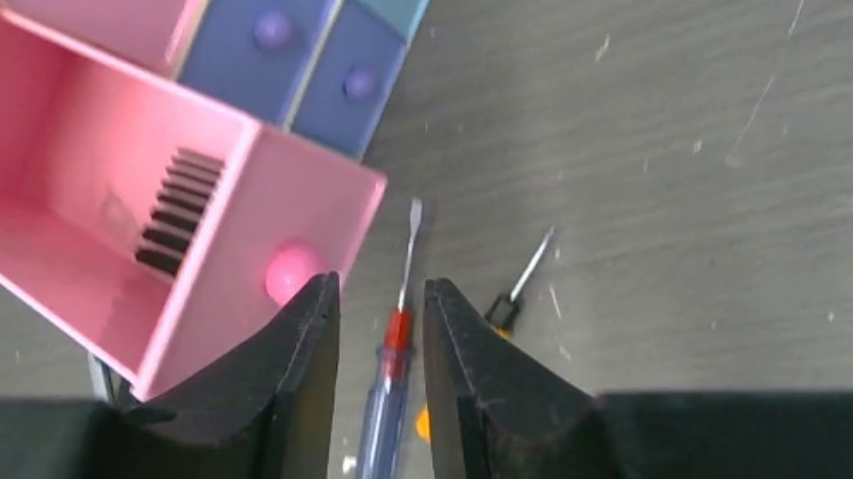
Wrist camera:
Which way does the pink knob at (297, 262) travel if it's shoved inward, toward the photo's middle, left or right?
Answer: Right
Which side of the image is free of the pink knob, left or right?
Answer: Right
